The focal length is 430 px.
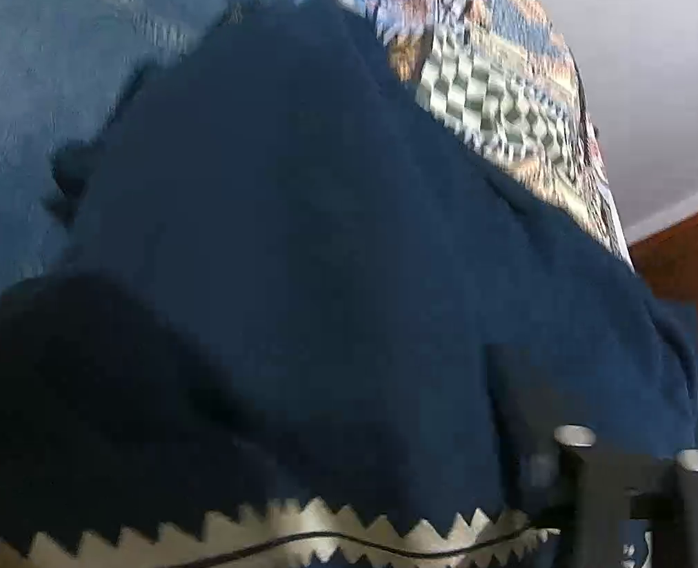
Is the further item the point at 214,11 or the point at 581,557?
the point at 214,11

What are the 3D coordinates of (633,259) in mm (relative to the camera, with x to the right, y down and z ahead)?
(1485, -100, 1857)

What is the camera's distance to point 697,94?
3.613ft

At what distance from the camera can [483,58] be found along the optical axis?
293mm

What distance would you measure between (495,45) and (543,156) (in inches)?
4.90

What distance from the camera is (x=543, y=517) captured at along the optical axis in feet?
0.208

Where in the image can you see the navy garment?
(318, 252)

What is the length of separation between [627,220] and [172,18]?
2.296m

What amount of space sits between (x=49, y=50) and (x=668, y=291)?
7.342 feet

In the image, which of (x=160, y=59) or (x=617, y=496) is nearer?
(x=617, y=496)

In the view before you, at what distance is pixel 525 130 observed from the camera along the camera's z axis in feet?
0.960

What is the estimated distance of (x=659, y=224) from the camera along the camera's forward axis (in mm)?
1765

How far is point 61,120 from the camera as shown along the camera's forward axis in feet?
0.354

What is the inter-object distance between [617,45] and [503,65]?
1.224 m

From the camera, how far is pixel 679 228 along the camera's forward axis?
166.0cm

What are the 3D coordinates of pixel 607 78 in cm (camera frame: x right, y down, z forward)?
(91.4, -72.4, 117.2)

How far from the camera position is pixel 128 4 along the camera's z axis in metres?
0.139

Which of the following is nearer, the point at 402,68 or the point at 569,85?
the point at 402,68
